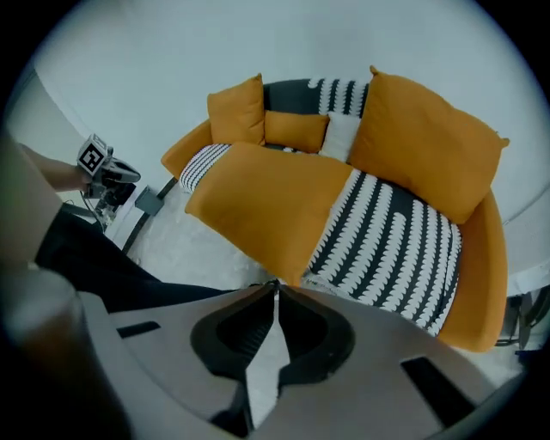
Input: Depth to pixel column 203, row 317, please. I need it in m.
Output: 0.049m
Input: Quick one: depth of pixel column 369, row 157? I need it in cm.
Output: 36.7cm
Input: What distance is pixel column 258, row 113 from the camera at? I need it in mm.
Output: 548mm
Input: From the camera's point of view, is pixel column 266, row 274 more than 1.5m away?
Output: No
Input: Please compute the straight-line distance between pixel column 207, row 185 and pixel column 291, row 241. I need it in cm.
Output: 36.7cm
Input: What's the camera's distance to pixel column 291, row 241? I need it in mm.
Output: 272mm
